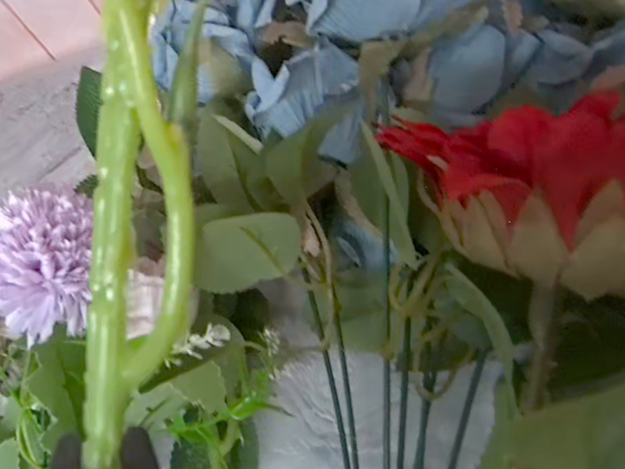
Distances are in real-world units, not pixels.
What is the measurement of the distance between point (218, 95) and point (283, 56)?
0.108ft

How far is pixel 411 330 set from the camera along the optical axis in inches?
9.73

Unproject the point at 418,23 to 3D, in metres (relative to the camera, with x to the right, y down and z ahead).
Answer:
(0.036, -0.072, 0.229)

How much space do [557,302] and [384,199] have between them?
68 millimetres

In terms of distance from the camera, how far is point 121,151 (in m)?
0.073

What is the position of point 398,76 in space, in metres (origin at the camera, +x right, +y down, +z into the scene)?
(0.031, -0.058, 0.245)

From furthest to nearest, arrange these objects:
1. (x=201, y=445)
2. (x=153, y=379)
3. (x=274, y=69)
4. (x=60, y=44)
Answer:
(x=60, y=44)
(x=201, y=445)
(x=274, y=69)
(x=153, y=379)

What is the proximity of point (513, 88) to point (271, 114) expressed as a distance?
0.081 m

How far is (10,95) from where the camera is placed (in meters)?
0.431

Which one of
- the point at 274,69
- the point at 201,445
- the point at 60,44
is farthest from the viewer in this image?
the point at 60,44

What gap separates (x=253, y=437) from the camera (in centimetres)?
27.2

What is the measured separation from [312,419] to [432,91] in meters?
0.133

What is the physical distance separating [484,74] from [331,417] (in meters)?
0.138

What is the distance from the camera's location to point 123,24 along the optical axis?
68 millimetres

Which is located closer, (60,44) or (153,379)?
(153,379)

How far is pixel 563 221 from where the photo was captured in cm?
16.8

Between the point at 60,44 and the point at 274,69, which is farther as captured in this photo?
the point at 60,44

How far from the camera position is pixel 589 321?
7.88 inches

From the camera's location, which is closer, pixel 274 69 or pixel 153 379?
pixel 153 379

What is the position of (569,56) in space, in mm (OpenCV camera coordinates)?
(77, -55, 221)

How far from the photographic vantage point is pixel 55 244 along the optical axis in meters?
0.199

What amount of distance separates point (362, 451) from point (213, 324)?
0.262ft

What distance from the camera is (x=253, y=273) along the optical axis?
0.775 ft
